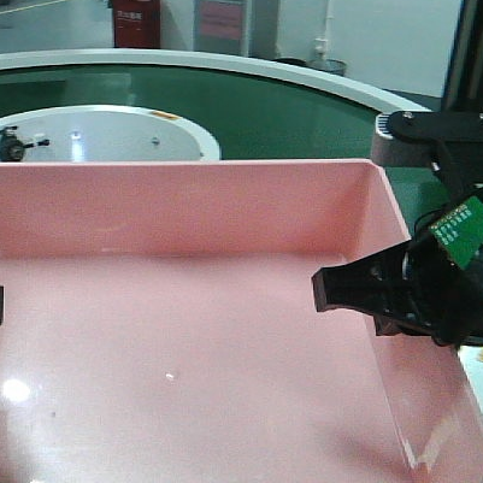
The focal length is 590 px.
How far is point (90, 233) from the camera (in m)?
0.48
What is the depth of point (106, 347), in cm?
43.9
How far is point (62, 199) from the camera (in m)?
0.46
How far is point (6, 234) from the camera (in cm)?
48.0
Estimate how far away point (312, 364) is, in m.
0.43
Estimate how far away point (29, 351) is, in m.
0.44
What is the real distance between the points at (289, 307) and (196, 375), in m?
0.09
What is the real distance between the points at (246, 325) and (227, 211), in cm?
9.1
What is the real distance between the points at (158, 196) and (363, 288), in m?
0.20
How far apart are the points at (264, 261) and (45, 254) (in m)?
0.18
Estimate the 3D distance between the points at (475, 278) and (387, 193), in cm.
19.2
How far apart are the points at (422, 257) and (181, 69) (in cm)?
163.3
